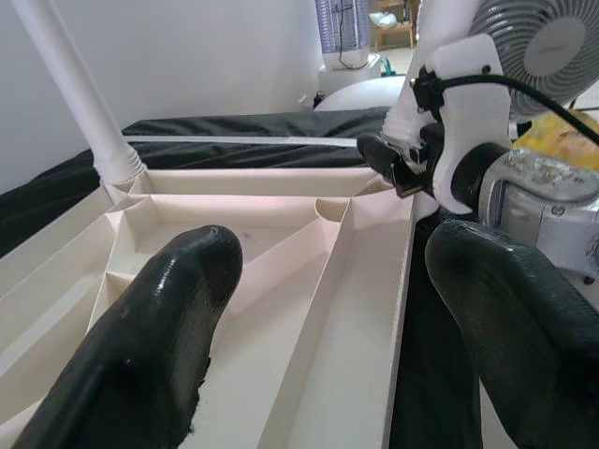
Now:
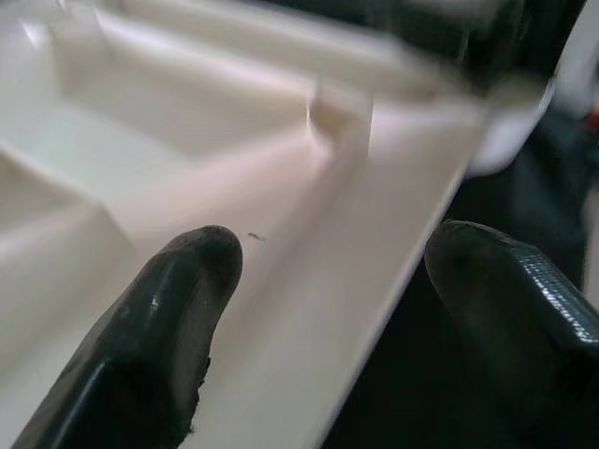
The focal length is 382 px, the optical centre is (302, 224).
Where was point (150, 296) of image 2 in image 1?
on the gripper
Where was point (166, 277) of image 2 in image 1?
on the gripper
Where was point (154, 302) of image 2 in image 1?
on the gripper
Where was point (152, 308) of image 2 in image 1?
on the gripper
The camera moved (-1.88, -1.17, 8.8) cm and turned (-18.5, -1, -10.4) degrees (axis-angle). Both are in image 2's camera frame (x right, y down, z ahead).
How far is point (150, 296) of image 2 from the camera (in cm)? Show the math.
Same point in image 1: it moves with the camera, so can't triangulate
Depth ≈ 6.3 cm
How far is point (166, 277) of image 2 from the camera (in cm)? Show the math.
Same point in image 1: it moves with the camera, so can't triangulate
Depth ≈ 6.7 cm
